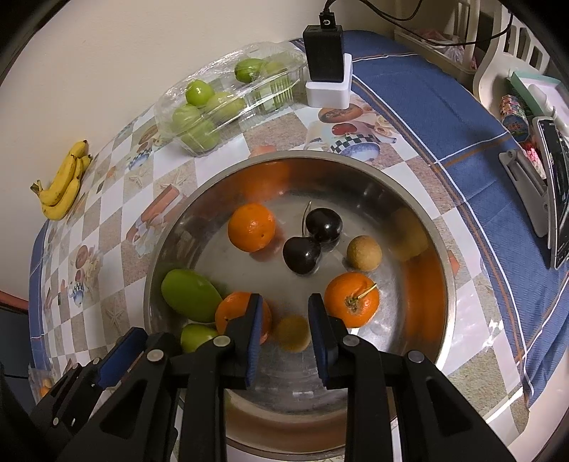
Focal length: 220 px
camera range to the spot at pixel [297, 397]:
135 mm
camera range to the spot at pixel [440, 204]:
151 mm
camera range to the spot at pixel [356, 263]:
140 mm
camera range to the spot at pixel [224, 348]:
72 mm
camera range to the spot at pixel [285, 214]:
180 mm
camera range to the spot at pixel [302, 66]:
180 mm
